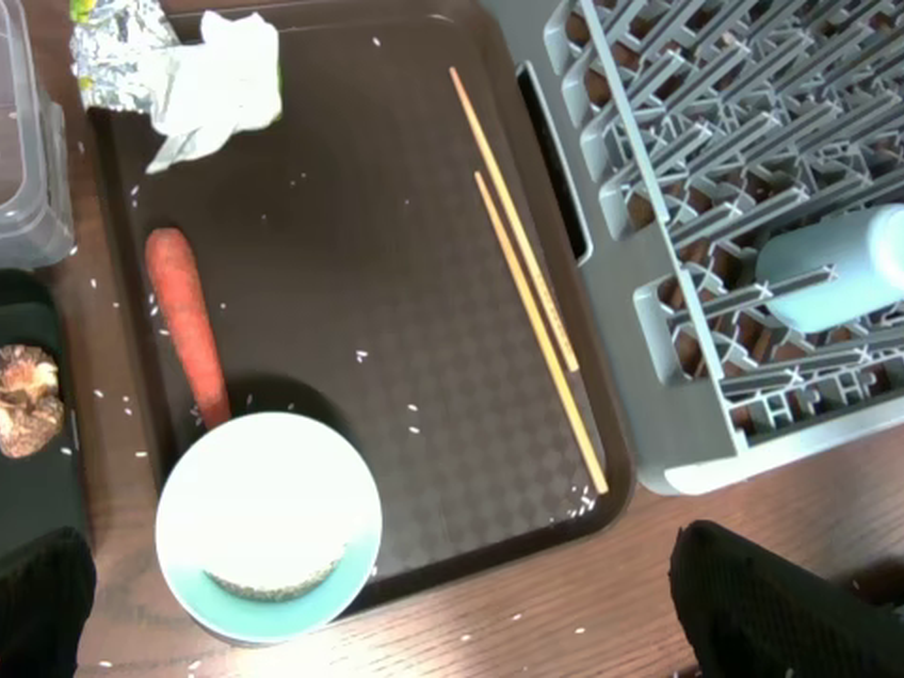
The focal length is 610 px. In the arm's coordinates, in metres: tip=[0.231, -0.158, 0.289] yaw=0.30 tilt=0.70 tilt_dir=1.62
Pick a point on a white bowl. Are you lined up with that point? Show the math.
White bowl: pixel (270, 528)
Spot straight below the gripper: (284, 494)
Error right in the picture ≈ -0.008 m
Error up in the picture ≈ -0.019 m
Picture right, in the arm's axes = (cos(yaw), sin(yaw)) = (cos(0.30), sin(0.30)) = (0.955, 0.296)
Picture up, in the arm's axes = (-sin(yaw), cos(yaw)) = (-0.296, 0.955)
Move = error right · picture right + error up · picture up = -0.008 · (0.955, 0.296) + (-0.019) · (-0.296, 0.955) = (-0.002, -0.021) m
New position = tip + move = (0.231, -0.158) + (-0.002, -0.021) = (0.229, -0.179) m
Distance to move = √((-0.002)² + (-0.021)²) = 0.021 m
Lined up (within 0.02 m)? 0.021 ≥ 0.02, so no
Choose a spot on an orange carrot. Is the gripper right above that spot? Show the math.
Orange carrot: pixel (185, 326)
Spot straight below the gripper: (284, 494)
Error right in the picture ≈ -0.063 m
Error up in the picture ≈ 0.097 m
Picture right, in the arm's axes = (cos(yaw), sin(yaw)) = (cos(0.30), sin(0.30)) = (0.955, 0.296)
Picture up, in the arm's axes = (-sin(yaw), cos(yaw)) = (-0.296, 0.955)
Move = error right · picture right + error up · picture up = -0.063 · (0.955, 0.296) + 0.097 · (-0.296, 0.955) = (-0.089, 0.074) m
New position = tip + move = (0.231, -0.158) + (-0.089, 0.074) = (0.142, -0.084) m
Distance to move = √((-0.089)² + 0.074²) = 0.116 m
Lined up (within 0.02 m)? 0.116 ≥ 0.02, so no
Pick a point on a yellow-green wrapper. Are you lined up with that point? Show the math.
Yellow-green wrapper: pixel (119, 40)
Spot straight below the gripper: (284, 494)
Error right in the picture ≈ -0.111 m
Error up in the picture ≈ 0.265 m
Picture right, in the arm's axes = (cos(yaw), sin(yaw)) = (cos(0.30), sin(0.30)) = (0.955, 0.296)
Picture up, in the arm's axes = (-sin(yaw), cos(yaw)) = (-0.296, 0.955)
Move = error right · picture right + error up · picture up = -0.111 · (0.955, 0.296) + 0.265 · (-0.296, 0.955) = (-0.184, 0.220) m
New position = tip + move = (0.231, -0.158) + (-0.184, 0.220) = (0.047, 0.062) m
Distance to move = √((-0.184)² + 0.220²) = 0.287 m
Lined up (within 0.02 m)? 0.287 ≥ 0.02, so no
